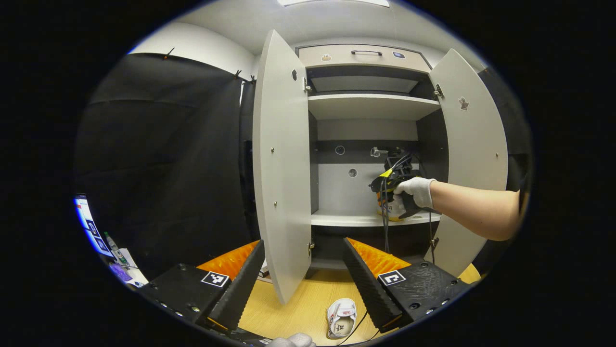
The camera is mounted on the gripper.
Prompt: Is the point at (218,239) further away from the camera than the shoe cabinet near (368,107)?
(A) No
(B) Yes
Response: (B)

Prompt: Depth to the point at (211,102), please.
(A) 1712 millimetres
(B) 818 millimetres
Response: (B)

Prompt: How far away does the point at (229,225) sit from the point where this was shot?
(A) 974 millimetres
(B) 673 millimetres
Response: (A)

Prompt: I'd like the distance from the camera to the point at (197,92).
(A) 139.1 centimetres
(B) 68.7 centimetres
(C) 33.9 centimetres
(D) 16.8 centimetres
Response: (B)

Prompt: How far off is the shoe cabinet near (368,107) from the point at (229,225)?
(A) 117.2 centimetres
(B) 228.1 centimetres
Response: (A)

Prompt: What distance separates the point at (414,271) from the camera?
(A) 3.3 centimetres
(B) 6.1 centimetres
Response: (B)

